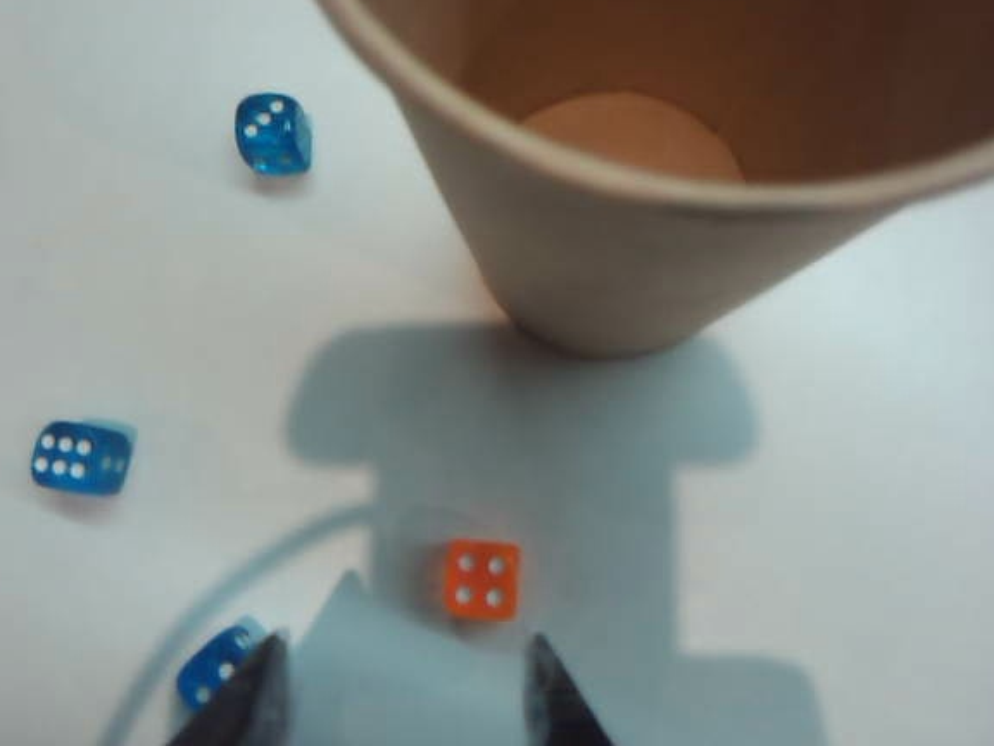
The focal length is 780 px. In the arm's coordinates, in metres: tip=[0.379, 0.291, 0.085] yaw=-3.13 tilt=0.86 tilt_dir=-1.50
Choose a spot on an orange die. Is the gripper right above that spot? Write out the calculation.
Orange die: at (482, 577)
Where the gripper would land: (443, 619)
Offset right in the picture ~ 0.007 m
Offset up in the picture ~ 0.007 m
Picture right, in the arm's axes = (cos(yaw), sin(yaw)) = (cos(-3.13), sin(-3.13)) = (-1.000, -0.012)
Picture up, in the arm's axes = (-sin(yaw), cos(yaw)) = (0.012, -1.000)
Move = offset right * picture right + offset up * picture up = 0.007 * (-1.000, -0.012) + 0.007 * (0.012, -1.000) = (-0.007, -0.007) m
New position = tip + move = (0.379, 0.291) + (-0.007, -0.007) = (0.372, 0.284) m
Distance to move = sqrt((-0.007)**2 + (-0.007)**2) = 0.010 m
Lined up (within 0.02 m)? 0.010 < 0.02, so yes
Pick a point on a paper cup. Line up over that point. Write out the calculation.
Paper cup: at (642, 144)
Where the gripper would land: (443, 619)
Offset right in the picture ~ 0.036 m
Offset up in the picture ~ 0.087 m
Picture right, in the arm's axes = (cos(yaw), sin(yaw)) = (cos(-3.13), sin(-3.13)) = (-1.000, -0.012)
Picture up, in the arm's axes = (-sin(yaw), cos(yaw)) = (0.012, -1.000)
Move = offset right * picture right + offset up * picture up = 0.036 * (-1.000, -0.012) + 0.087 * (0.012, -1.000) = (-0.035, -0.087) m
New position = tip + move = (0.379, 0.291) + (-0.035, -0.087) = (0.344, 0.204) m
Distance to move = sqrt((-0.035)**2 + (-0.087)**2) = 0.094 m
Lined up before moving (within 0.02 m)? 0.094 >= 0.02, so no
